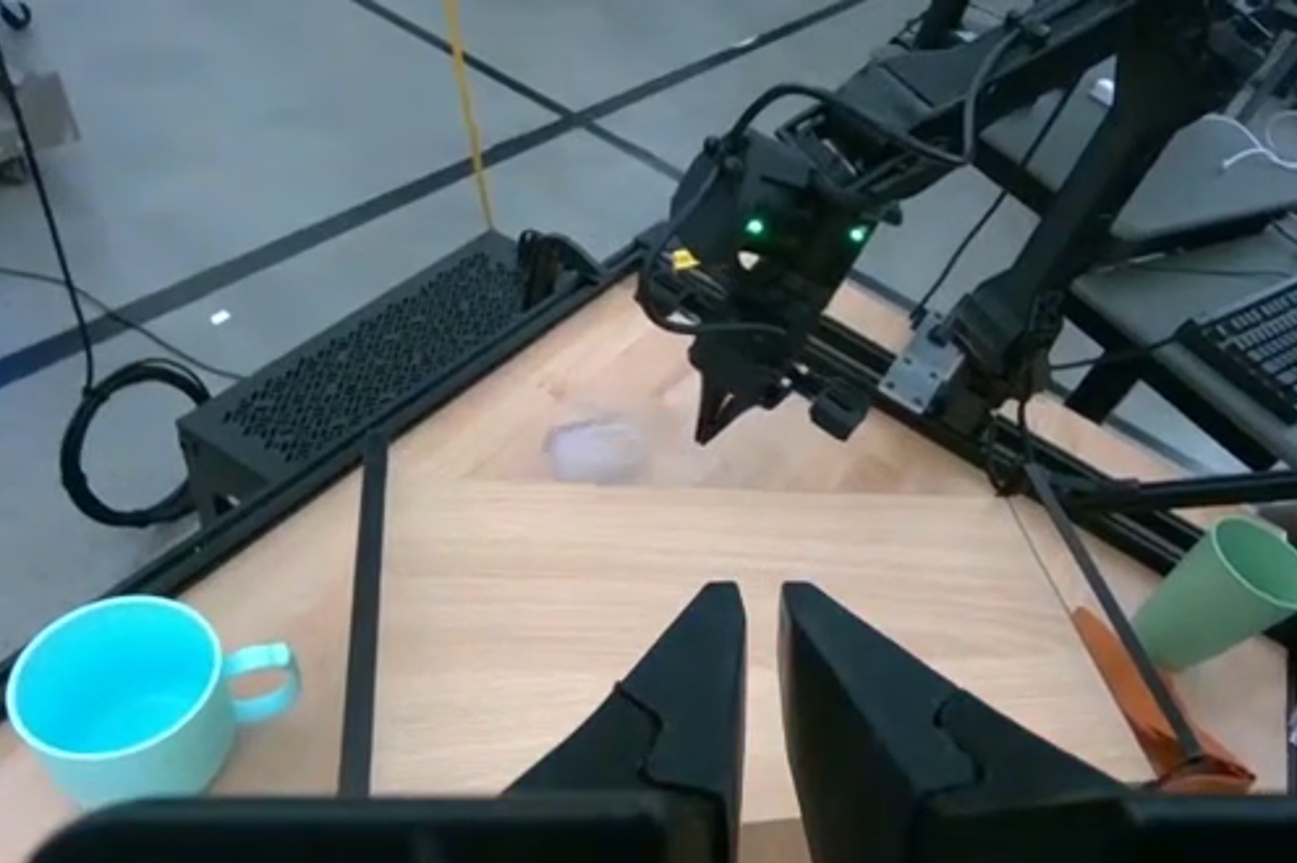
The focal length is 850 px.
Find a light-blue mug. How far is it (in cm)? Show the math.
Position in the image: (124, 710)
Edge pixels: (73, 613), (222, 767)
Span in pixels = √((222 − 73)² + (767 − 613)²) = 214 px
Real span ≈ 10.6 cm
Depth = focal length × real span / span in pixels = 850 × 10.6 / 214 = 42.1 cm
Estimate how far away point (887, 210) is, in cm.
52.1
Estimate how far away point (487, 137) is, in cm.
268.3
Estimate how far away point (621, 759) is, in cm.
6.2
